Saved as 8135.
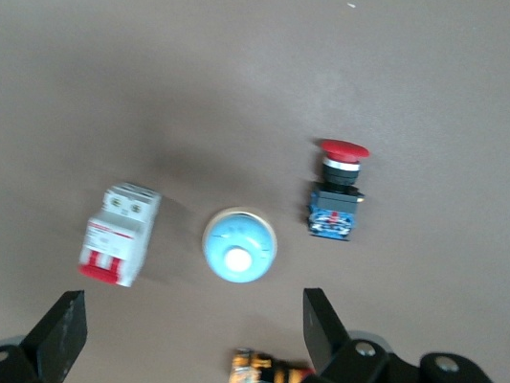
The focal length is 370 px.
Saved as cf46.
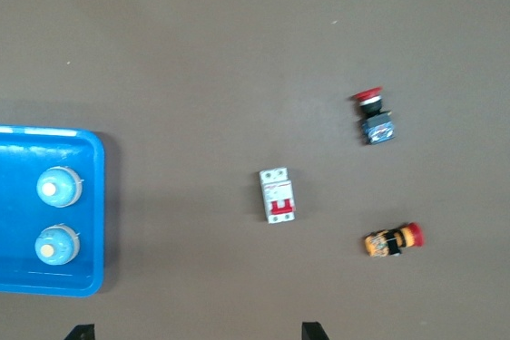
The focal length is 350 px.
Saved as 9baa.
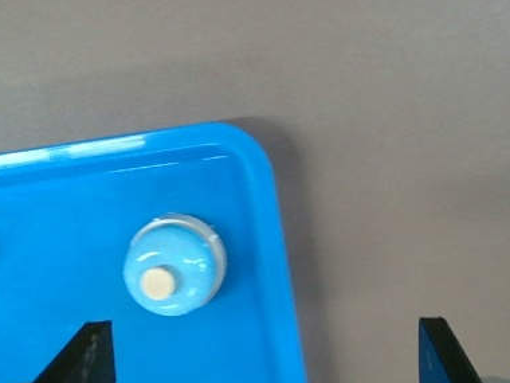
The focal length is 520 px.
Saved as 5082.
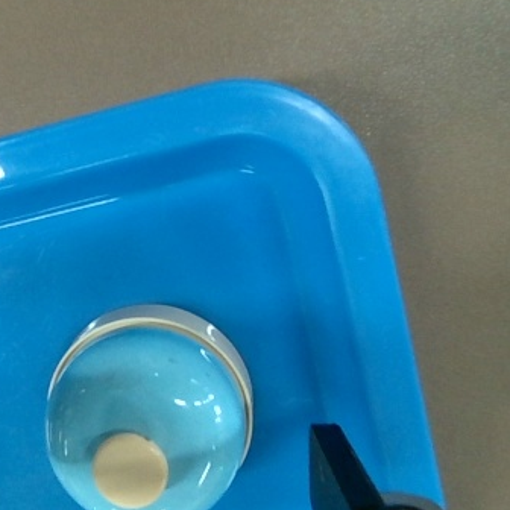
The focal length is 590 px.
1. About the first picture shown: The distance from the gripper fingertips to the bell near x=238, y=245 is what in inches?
5.4 inches.
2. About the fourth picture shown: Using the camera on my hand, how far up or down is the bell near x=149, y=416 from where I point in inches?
Up: 0.4 inches.
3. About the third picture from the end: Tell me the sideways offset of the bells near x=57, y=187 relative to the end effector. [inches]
Left: 9.1 inches.
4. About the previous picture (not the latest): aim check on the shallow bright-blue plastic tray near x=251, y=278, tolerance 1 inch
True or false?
False.
